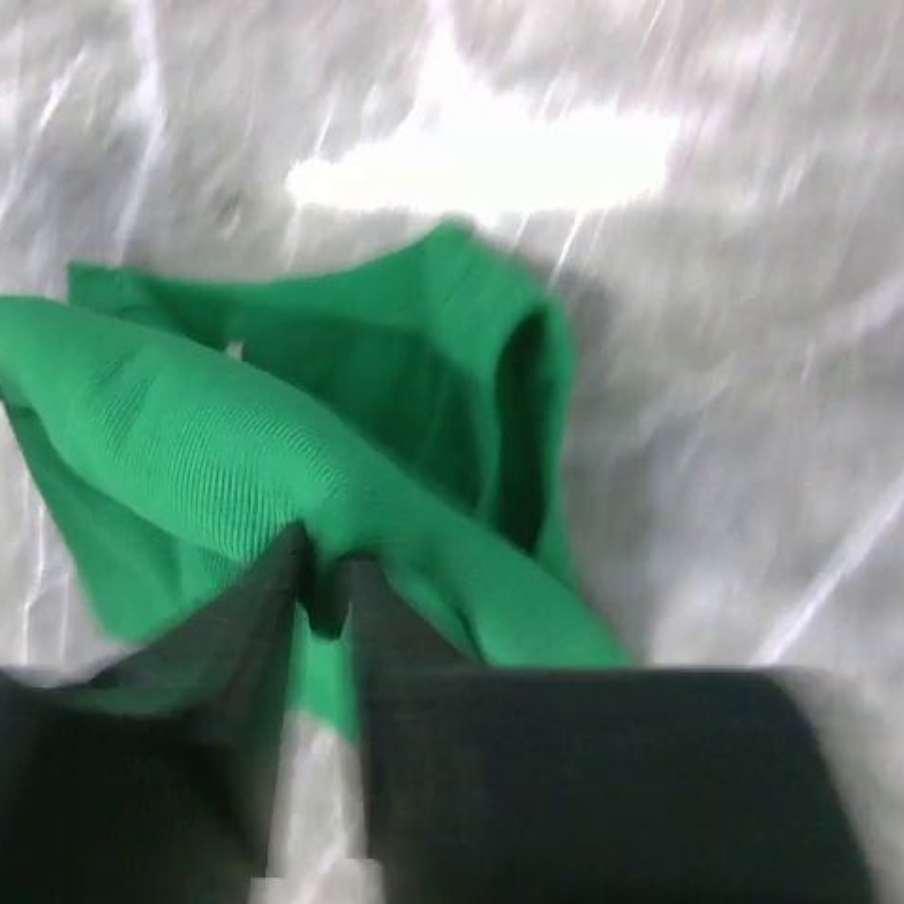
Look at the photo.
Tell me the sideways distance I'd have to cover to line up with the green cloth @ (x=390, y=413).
right: 0.018 m
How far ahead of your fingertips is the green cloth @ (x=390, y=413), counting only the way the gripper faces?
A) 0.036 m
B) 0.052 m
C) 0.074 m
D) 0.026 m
C
